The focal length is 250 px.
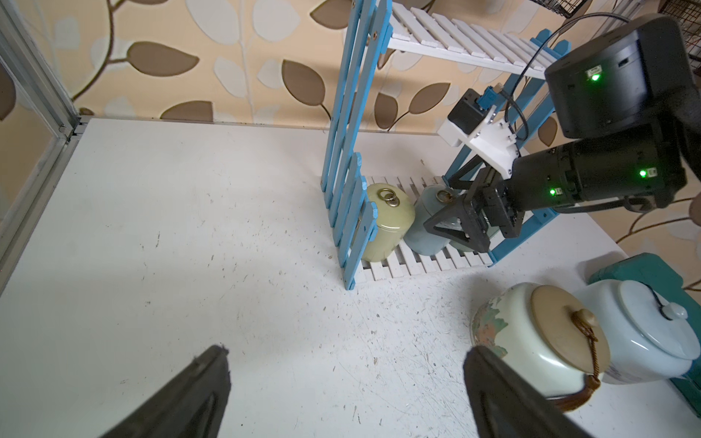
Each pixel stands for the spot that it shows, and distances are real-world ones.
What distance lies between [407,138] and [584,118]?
46.6cm

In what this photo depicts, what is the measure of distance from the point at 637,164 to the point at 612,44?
0.093m

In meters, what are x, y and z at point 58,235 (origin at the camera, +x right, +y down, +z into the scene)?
(-0.371, 0.019, 0.311)

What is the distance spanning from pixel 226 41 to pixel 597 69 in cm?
51.5

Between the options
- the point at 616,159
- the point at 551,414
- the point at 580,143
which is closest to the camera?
the point at 551,414

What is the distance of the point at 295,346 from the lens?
30.5 centimetres

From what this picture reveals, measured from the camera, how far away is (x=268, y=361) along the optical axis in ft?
0.948

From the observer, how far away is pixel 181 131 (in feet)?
1.537

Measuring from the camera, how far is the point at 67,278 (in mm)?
286

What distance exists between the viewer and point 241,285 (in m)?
0.331

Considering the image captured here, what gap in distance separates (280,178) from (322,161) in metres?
0.100

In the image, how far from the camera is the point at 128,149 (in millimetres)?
414

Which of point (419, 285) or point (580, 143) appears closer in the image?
point (580, 143)

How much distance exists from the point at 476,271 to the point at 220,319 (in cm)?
41.4

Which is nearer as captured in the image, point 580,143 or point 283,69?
point 580,143

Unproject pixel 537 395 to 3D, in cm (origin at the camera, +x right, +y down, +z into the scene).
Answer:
(5.2, 4.6, 6.9)

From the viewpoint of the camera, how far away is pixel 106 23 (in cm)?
37.7

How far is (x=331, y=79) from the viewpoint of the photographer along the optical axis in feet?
1.776

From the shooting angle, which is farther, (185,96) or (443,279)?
(185,96)

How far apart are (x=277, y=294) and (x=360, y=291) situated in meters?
0.120

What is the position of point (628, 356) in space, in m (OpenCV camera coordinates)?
(0.361, 0.167, 0.323)

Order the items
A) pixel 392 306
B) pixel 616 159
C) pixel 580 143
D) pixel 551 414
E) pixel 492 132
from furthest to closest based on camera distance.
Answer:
pixel 392 306, pixel 492 132, pixel 580 143, pixel 616 159, pixel 551 414

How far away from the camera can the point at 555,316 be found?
0.297m
